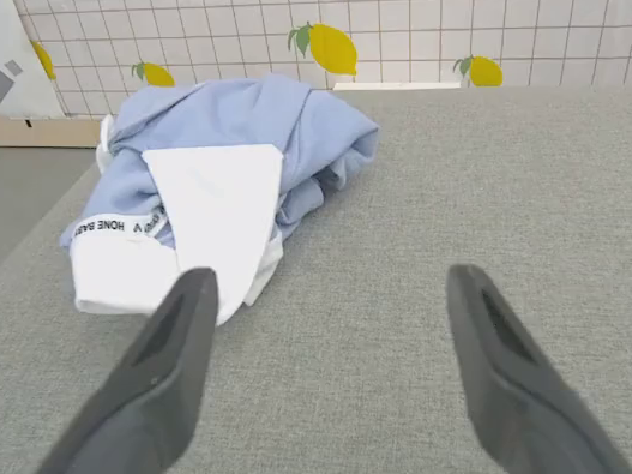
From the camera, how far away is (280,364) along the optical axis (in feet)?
0.91

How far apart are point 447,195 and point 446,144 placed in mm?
66

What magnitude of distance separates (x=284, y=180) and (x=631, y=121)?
26.1 centimetres

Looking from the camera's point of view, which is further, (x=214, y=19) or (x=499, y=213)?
(x=214, y=19)

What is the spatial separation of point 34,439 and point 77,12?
968 mm

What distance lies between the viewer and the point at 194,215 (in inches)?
11.60

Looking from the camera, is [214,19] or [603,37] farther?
[214,19]

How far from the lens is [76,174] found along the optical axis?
1175mm

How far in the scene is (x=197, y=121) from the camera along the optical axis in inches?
12.26

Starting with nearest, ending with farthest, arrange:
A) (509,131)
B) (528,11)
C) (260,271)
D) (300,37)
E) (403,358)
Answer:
(403,358) → (260,271) → (509,131) → (528,11) → (300,37)

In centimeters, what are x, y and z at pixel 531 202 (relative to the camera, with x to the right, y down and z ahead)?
(12.6, -2.1, 34.2)

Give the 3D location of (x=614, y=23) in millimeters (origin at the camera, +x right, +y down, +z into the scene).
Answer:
(457, -328, 893)

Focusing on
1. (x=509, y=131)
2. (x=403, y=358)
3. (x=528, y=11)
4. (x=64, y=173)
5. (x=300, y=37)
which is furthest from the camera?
(x=64, y=173)

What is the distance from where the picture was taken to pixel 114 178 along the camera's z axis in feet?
0.94

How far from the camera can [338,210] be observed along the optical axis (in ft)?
1.18

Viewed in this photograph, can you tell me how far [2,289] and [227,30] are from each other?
75.6 centimetres

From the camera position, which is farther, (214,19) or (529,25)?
(214,19)

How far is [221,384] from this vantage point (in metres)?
0.27

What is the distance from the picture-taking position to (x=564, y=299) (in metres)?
0.28

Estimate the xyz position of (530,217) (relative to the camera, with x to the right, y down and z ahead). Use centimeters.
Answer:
(12.1, -1.1, 33.0)

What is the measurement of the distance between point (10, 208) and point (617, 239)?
1.10 m

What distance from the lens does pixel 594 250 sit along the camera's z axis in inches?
11.99

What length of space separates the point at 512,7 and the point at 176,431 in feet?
3.17
